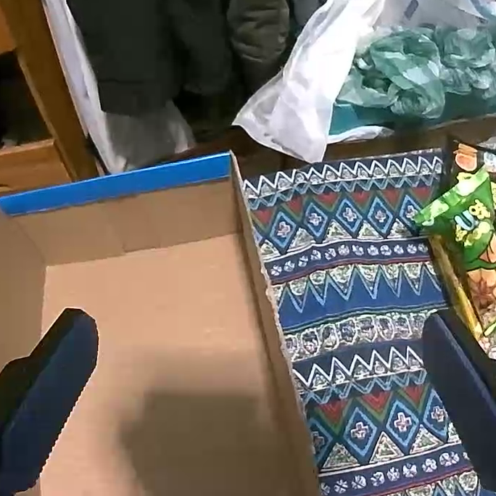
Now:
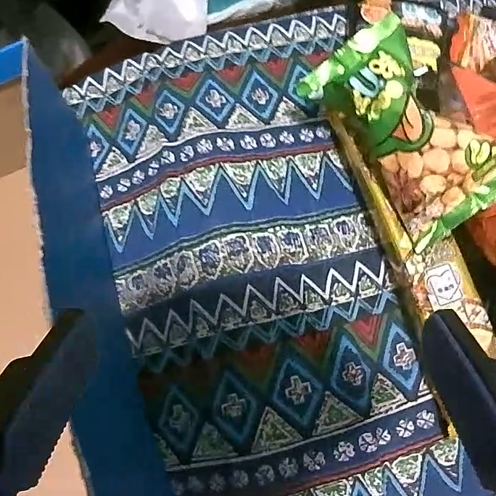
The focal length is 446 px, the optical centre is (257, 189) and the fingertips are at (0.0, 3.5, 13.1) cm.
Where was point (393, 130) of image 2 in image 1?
[480, 254]
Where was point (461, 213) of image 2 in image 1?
out of view
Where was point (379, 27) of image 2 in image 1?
[474, 179]
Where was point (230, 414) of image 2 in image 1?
[357, 436]
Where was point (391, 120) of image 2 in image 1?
[479, 247]
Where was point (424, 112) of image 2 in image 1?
out of view
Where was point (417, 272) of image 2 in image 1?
[485, 348]
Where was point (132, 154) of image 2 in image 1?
[283, 248]
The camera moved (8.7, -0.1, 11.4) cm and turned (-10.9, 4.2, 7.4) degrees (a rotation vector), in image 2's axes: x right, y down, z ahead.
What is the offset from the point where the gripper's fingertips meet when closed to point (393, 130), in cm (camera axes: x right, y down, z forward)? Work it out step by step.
In image 1: (480, 254)
Lens distortion: too large to triangulate
Estimated depth ≈ 23.3 cm
Right of the camera ≈ 7.4 cm
Down from the camera ≈ -3.2 cm
Offset = (right, down, depth) − fingertips = (7.4, -3.2, 23.3) − (0.0, 3.5, 13.1) = (7.4, -6.7, 10.2) cm
Is that point where the fingertips would close? no
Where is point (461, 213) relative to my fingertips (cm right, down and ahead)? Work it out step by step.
In image 1: out of view, so can't triangulate
Estimated depth ≈ 23.3 cm
Right of the camera ≈ 11.6 cm
Down from the camera ≈ 1.4 cm
Offset = (right, down, depth) − fingertips = (11.6, 1.4, 23.3) − (0.0, 3.5, 13.1) = (11.6, -2.1, 10.2) cm
Is that point where the fingertips would close? no
